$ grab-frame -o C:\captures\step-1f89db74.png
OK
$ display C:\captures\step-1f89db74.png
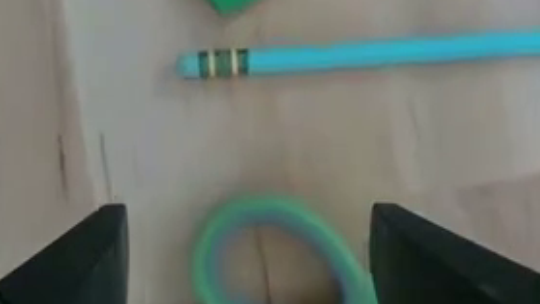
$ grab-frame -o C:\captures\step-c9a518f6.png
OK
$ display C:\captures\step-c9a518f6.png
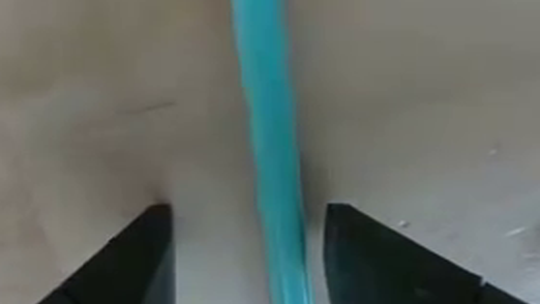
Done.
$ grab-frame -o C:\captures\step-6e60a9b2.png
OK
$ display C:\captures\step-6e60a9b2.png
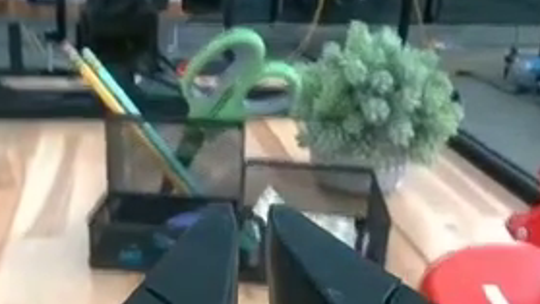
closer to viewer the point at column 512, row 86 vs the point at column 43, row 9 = point at column 43, row 9
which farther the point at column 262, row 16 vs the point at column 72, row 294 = point at column 262, row 16
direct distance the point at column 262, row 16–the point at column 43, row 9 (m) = 3.01
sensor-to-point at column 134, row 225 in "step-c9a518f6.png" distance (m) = 0.09
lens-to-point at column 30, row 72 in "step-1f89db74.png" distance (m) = 0.19
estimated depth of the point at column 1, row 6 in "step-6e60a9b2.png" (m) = 1.60
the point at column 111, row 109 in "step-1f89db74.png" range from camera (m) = 0.19
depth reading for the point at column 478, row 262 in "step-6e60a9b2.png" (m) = 0.43
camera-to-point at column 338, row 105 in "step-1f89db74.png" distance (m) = 0.19
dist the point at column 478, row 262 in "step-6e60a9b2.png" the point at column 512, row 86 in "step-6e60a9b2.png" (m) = 3.78
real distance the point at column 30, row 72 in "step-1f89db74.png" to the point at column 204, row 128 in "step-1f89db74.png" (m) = 0.06
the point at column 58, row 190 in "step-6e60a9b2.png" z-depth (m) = 0.55
